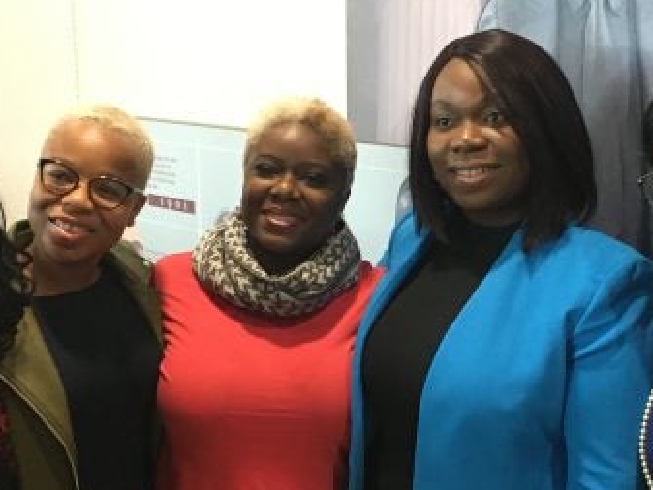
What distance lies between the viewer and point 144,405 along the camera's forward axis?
1.71 metres

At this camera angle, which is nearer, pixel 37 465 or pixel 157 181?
pixel 37 465

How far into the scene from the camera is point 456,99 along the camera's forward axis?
158cm

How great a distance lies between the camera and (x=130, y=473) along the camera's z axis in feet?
5.62

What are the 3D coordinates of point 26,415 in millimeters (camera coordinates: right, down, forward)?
(-429, 246, 1558)

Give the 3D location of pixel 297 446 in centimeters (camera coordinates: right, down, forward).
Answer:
(-5, 32, 168)

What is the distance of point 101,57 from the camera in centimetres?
314

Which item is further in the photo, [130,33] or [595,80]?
[130,33]

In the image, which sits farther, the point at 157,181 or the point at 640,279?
the point at 157,181

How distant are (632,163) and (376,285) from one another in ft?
1.54

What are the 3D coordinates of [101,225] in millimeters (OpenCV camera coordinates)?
(-345, -28, 1692)

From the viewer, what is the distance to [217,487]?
66.8 inches

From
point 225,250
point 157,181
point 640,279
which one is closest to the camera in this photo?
point 640,279

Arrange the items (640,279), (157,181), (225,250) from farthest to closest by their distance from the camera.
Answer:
(157,181)
(225,250)
(640,279)

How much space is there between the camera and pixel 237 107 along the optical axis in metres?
2.65

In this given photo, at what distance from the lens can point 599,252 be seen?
4.92 feet

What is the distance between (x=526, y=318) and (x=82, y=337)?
2.24 feet

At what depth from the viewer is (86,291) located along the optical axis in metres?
1.74

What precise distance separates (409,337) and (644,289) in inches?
13.9

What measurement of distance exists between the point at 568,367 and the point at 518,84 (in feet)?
1.34

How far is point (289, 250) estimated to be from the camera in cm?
176

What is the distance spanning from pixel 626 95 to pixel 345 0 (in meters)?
0.78

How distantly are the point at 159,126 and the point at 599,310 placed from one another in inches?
67.4
